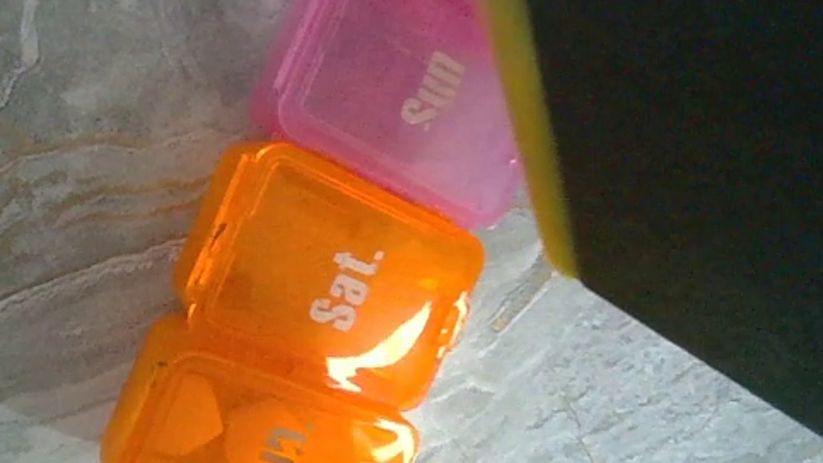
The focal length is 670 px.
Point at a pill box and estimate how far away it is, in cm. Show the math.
Location: (330, 281)
Opposite edges: (196, 223), (457, 334)
Size in pixels = √((457 - 196)² + (334 - 223)²) = 284 px
Actual size ≈ 4.3 cm
Distance = focal length · actual size / size in pixels = 670 · 4.3 / 284 = 10.1 cm
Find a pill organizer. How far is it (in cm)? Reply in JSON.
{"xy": [205, 429], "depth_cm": 9.3}
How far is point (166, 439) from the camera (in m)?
0.092
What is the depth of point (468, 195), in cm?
9.9
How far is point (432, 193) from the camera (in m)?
0.097
